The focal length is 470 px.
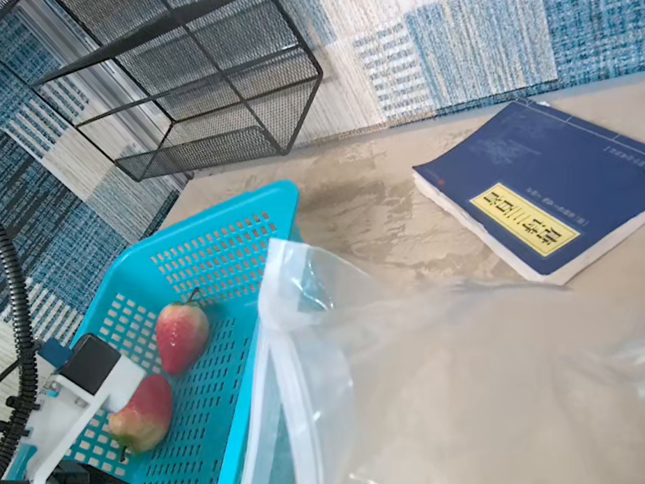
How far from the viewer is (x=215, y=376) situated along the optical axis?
478 mm

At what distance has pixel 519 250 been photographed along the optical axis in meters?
0.36

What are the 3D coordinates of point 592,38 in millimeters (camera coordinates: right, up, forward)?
(250, 174, 465)

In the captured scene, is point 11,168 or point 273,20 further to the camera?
point 11,168

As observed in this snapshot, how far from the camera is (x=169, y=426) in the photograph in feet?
1.53

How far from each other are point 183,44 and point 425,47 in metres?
0.33

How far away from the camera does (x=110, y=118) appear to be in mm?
809

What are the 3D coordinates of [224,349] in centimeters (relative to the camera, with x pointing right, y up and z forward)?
(-10.7, -11.1, 49.8)

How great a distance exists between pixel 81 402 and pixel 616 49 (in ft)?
1.73

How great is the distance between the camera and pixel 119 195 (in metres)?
0.81

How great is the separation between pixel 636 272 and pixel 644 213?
0.134 ft

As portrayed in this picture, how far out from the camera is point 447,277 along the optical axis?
0.41 meters

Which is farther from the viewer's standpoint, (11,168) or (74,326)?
(74,326)

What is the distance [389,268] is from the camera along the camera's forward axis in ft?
1.47

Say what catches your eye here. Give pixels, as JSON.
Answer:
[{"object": "zip-top bag", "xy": [477, 454]}]

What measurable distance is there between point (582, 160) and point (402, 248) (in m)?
0.16

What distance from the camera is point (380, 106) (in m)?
0.61

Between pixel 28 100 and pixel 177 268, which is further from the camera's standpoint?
pixel 28 100
